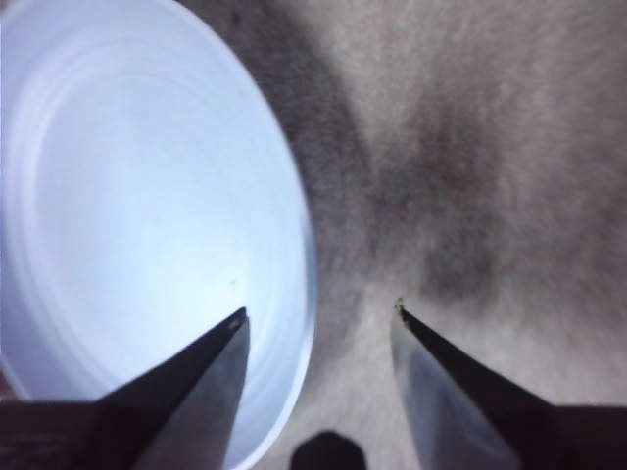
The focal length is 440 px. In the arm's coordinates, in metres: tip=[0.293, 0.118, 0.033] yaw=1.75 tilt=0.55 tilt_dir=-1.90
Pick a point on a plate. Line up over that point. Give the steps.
Plate: at (155, 214)
Spot straight below the gripper: (357, 297)
Offset right in the image: about -0.083 m
Offset up in the image: about 0.026 m
Image right, in the arm's axes = (cos(yaw), sin(yaw)) = (cos(1.75), sin(1.75)) = (-0.178, 0.984)
Image up, in the arm's axes = (-sin(yaw), cos(yaw)) = (-0.984, -0.178)
Move = offset right * image right + offset up * image up = -0.083 * (-0.178, 0.984) + 0.026 * (-0.984, -0.178) = (-0.011, -0.086) m
Goal = tip + move = (0.293, 0.118) + (-0.011, -0.086) = (0.282, 0.032) m
Length of the move = sqrt((-0.011)^2 + (-0.086)^2) = 0.087 m
Lined up already (within 0.02 m)? 0.087 >= 0.02, so no
